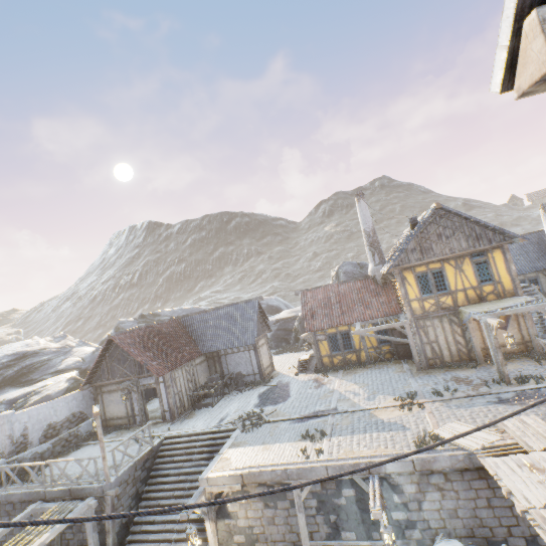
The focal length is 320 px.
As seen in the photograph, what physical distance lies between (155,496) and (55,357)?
23437mm

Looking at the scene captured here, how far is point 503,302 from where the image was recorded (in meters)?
16.6

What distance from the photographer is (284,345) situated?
116ft

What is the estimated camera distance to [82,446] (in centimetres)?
1938

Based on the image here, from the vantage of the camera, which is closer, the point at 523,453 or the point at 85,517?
the point at 85,517

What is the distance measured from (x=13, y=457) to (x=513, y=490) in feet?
71.9

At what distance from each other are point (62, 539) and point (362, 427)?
13.9m

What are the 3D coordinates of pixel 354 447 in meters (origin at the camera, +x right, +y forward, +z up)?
(3.02, 12.42, -6.45)

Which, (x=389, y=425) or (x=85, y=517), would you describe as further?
(x=389, y=425)

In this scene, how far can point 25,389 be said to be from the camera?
87.5 ft

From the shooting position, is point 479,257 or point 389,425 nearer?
point 389,425

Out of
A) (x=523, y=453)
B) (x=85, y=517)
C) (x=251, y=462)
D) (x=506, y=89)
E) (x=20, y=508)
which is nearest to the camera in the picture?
(x=506, y=89)

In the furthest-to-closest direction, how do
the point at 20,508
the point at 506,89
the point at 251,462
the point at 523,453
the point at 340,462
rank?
the point at 20,508, the point at 251,462, the point at 340,462, the point at 523,453, the point at 506,89

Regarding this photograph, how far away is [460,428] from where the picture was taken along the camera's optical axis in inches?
464

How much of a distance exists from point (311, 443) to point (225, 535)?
175 inches

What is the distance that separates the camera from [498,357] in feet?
48.0

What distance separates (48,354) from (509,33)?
4016 cm

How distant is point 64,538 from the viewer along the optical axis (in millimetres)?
14528

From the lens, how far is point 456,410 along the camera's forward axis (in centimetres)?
1341

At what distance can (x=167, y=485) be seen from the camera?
15842 mm

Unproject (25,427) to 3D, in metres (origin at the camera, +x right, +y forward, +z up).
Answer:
(-13.75, 18.19, -8.54)

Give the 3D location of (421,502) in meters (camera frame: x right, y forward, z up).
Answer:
(4.78, 10.89, -7.32)

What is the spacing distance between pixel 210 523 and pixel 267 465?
10.1 feet
